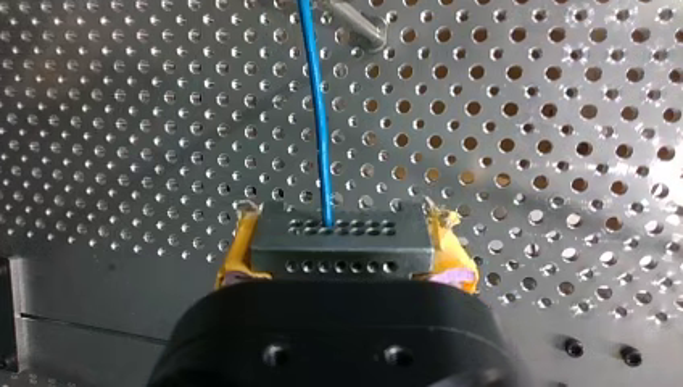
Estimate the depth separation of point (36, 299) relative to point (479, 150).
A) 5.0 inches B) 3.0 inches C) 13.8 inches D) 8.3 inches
A
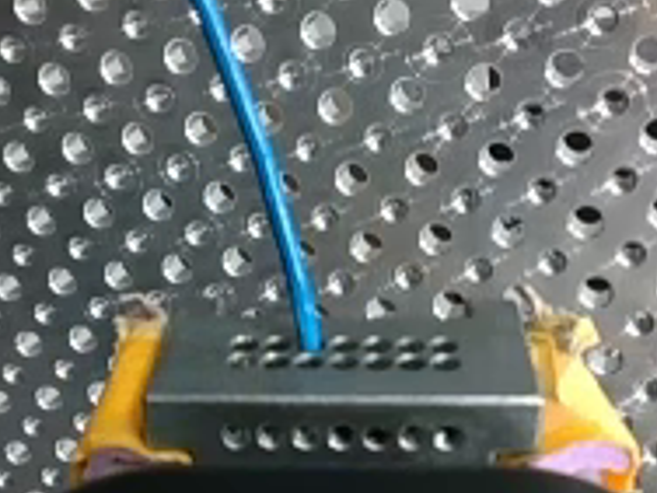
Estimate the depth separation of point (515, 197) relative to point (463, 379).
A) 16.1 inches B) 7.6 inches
B
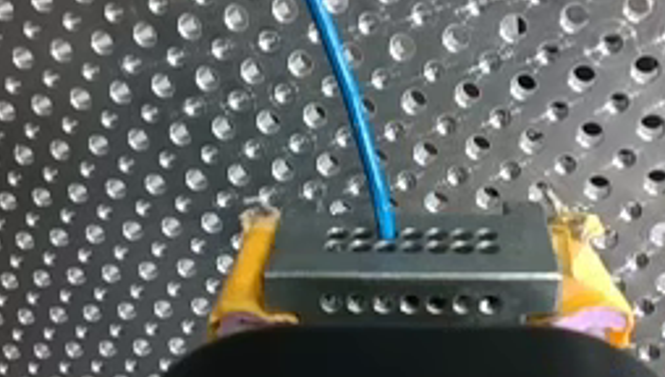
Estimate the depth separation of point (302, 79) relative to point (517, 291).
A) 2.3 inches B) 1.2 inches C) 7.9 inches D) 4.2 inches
C
